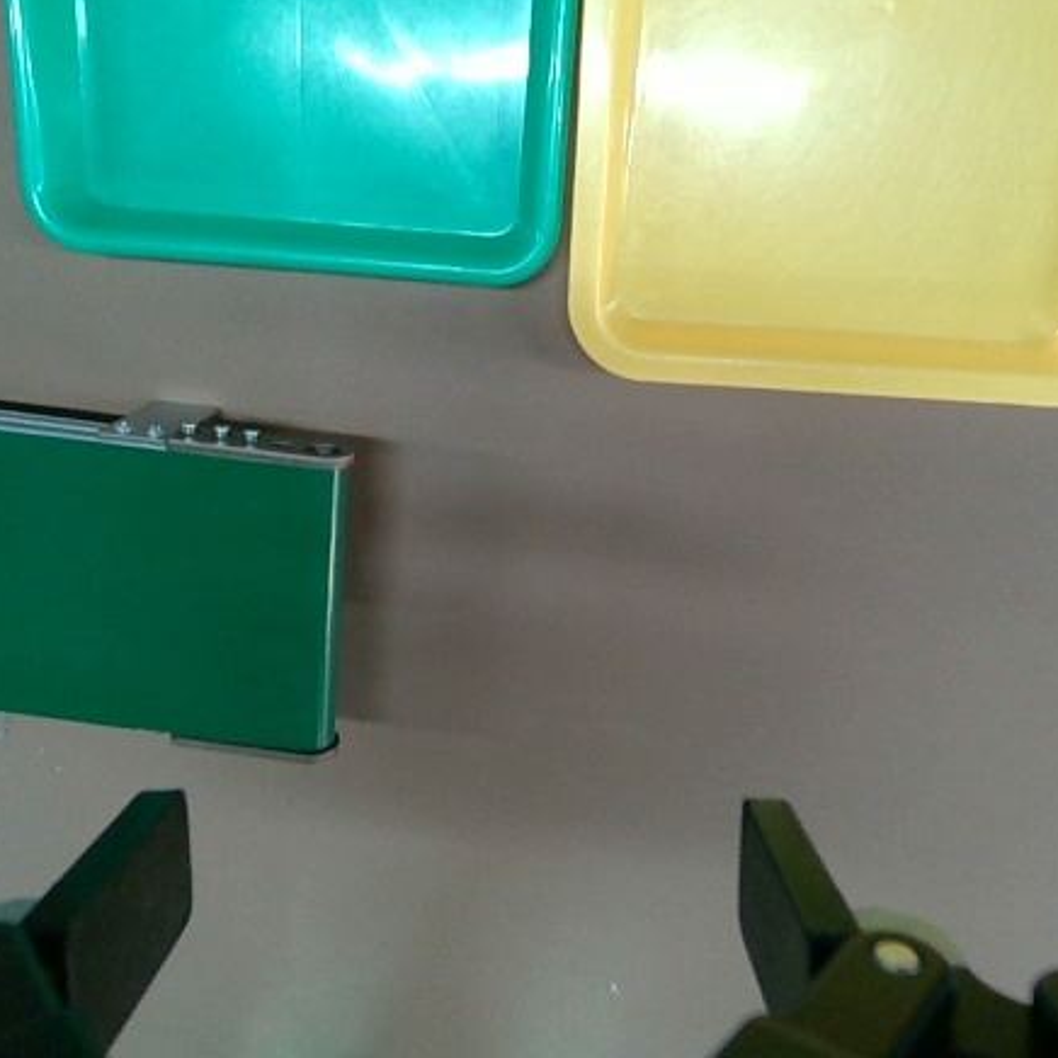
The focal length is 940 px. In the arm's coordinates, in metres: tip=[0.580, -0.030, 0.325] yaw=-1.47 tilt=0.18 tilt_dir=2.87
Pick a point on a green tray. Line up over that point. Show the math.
Green tray: at (299, 88)
Spot straight below the gripper: (548, 417)
Gap right in the image ≈ -0.116 m
Gap up in the image ≈ 0.157 m
Image right, in the arm's axes = (cos(yaw), sin(yaw)) = (cos(-1.47), sin(-1.47)) = (0.101, -0.995)
Image up, in the arm's axes = (-sin(yaw), cos(yaw)) = (0.995, 0.101)
Move = gap right × image right + gap up × image up = -0.116 × (0.101, -0.995) + 0.157 × (0.995, 0.101) = (0.144, 0.131) m
Goal = tip + move = (0.580, -0.030) + (0.144, 0.131) = (0.724, 0.101) m
Length of the move = √(0.144² + 0.131²) = 0.195 m
Lined up already (within 0.02 m)? 0.195 ≥ 0.02, so no
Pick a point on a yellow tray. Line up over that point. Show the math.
Yellow tray: at (891, 161)
Spot straight below the gripper: (548, 417)
Gap right in the image ≈ 0.158 m
Gap up in the image ≈ 0.123 m
Image right, in the arm's axes = (cos(yaw), sin(yaw)) = (cos(-1.47), sin(-1.47)) = (0.101, -0.995)
Image up, in the arm's axes = (-sin(yaw), cos(yaw)) = (0.995, 0.101)
Move = gap right × image right + gap up × image up = 0.158 × (0.101, -0.995) + 0.123 × (0.995, 0.101) = (0.138, -0.145) m
Goal = tip + move = (0.580, -0.030) + (0.138, -0.145) = (0.718, -0.175) m
Length of the move = √(0.138² + (-0.145)²) = 0.200 m
Lined up already (within 0.02 m)? 0.200 ≥ 0.02, so no
